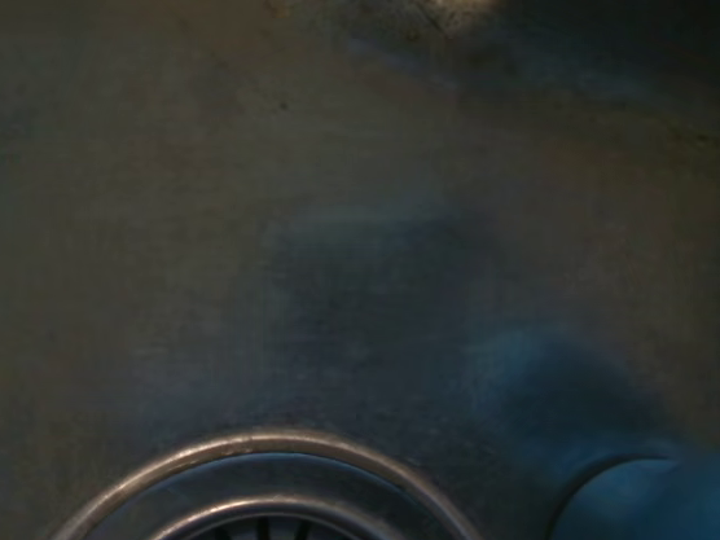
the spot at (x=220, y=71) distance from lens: 6.1 inches.
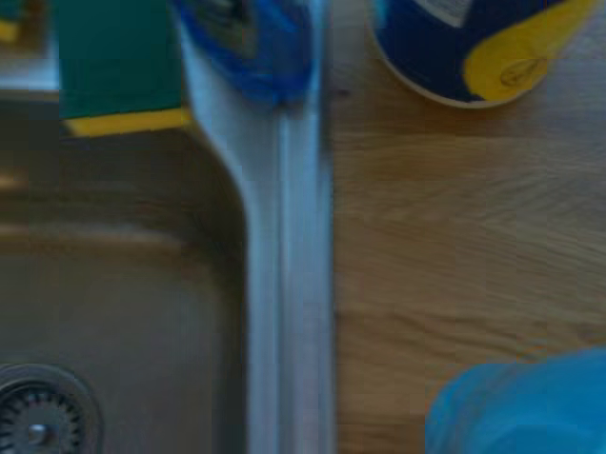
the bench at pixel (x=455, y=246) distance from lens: 11.7 inches.
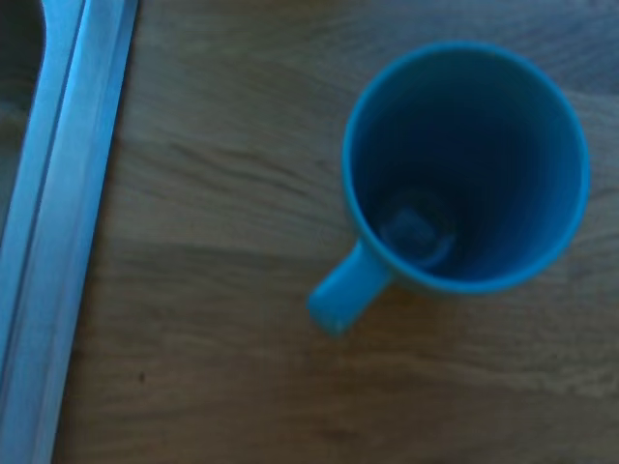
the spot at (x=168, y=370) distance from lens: 10.7 inches.
